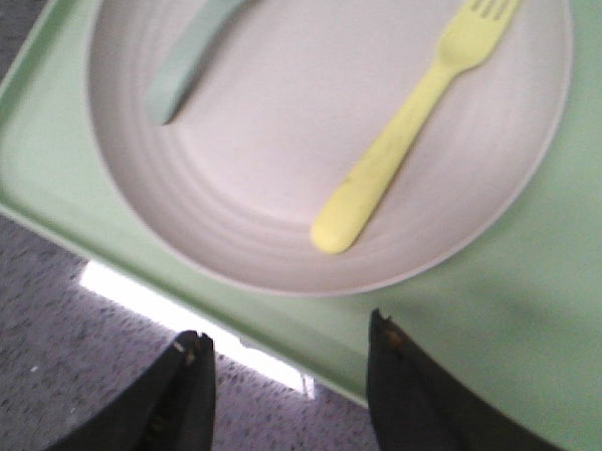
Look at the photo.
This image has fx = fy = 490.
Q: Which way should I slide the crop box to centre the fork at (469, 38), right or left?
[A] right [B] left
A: A
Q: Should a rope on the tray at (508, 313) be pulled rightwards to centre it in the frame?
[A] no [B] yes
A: A
